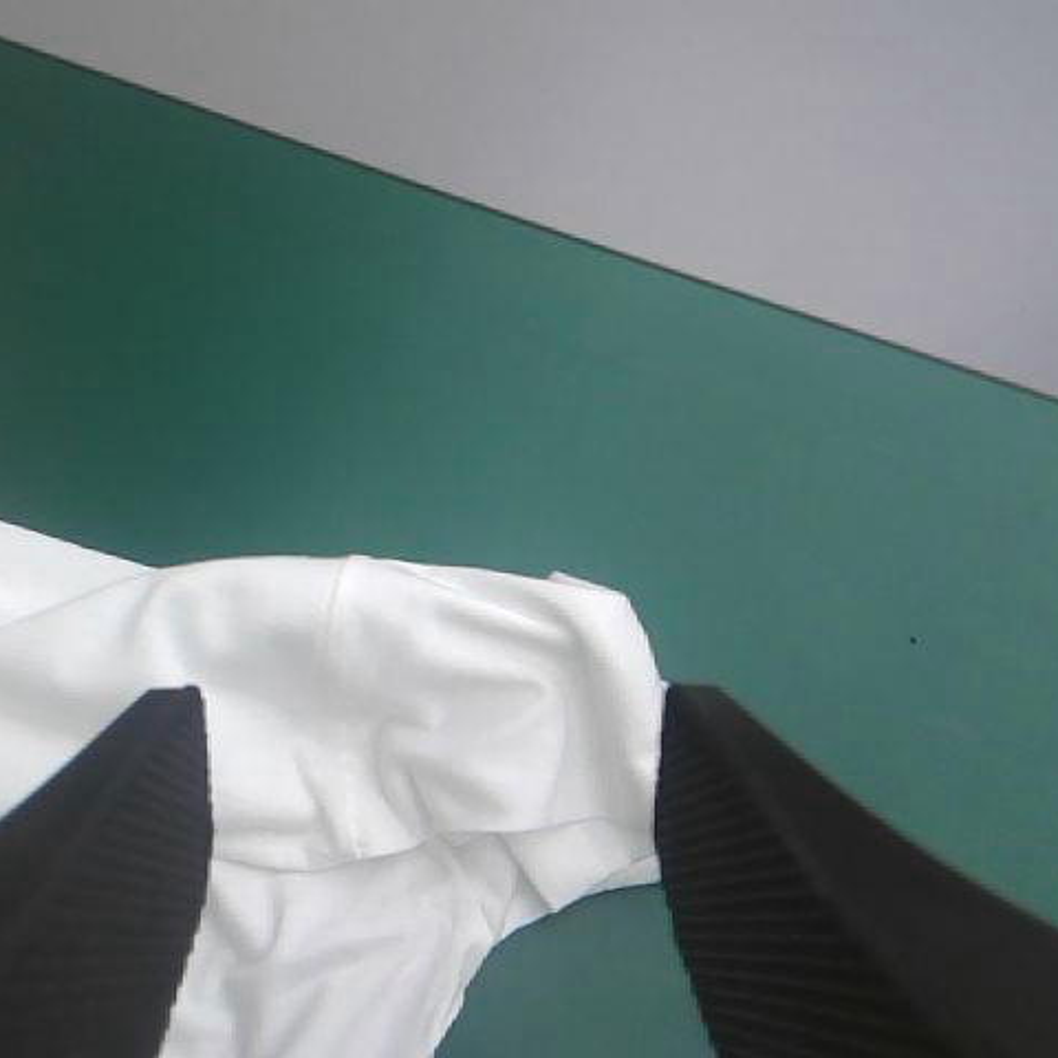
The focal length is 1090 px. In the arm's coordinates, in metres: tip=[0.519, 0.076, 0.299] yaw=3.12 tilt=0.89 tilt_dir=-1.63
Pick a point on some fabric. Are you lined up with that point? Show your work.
Fabric: pixel (433, 732)
Going straight down, the gripper lands at: (367, 981)
Error right in the image ≈ 0.017 m
Error up in the image ≈ 0.071 m
Image right, in the arm's axes = (cos(yaw), sin(yaw)) = (cos(3.12), sin(3.12)) = (-1.000, 0.022)
Image up, in the arm's axes = (-sin(yaw), cos(yaw)) = (-0.022, -1.000)
Move = error right × image right + error up × image up = 0.017 × (-1.000, 0.022) + 0.071 × (-0.022, -1.000) = (-0.019, -0.071) m
Goal = tip + move = (0.519, 0.076) + (-0.019, -0.071) = (0.500, 0.005) m
Length of the move = √((-0.019)² + (-0.071)²) = 0.073 m
Lined up (within 0.02 m)? 0.073 ≥ 0.02, so no
